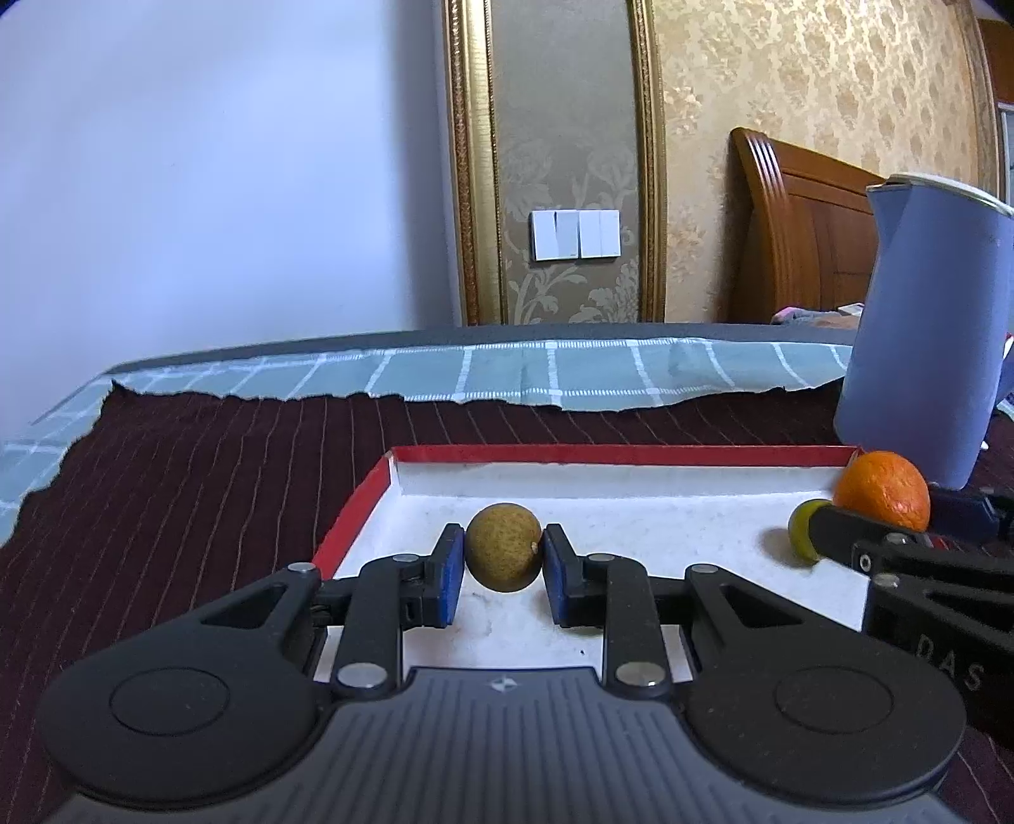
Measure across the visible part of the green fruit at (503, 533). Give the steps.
Real span ≈ 2.8 cm
Edge pixels: (503, 502), (503, 591)
Span in the image = 591 - 502 = 89 px
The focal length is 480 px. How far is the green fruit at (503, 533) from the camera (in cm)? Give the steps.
Distance = focal length × real span / span in the image = 480 × 2.8 / 89 = 15.1 cm
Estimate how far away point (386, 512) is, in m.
0.266
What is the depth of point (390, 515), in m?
0.269
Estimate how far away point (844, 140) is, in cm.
90.7
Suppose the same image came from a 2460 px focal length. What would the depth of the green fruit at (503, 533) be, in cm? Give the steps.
Distance = focal length × real span / span in the image = 2460 × 2.8 / 89 = 77.4 cm
